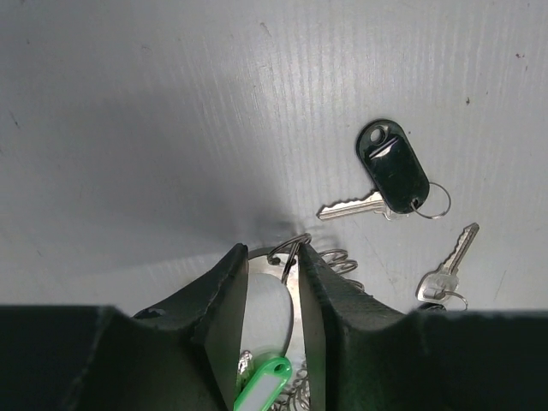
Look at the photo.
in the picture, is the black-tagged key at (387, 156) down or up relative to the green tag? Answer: up
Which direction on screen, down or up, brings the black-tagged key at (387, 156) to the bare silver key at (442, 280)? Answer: down
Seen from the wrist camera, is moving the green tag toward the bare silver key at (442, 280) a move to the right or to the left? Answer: right
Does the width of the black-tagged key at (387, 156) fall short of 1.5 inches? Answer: yes
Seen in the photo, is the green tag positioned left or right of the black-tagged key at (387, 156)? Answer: left
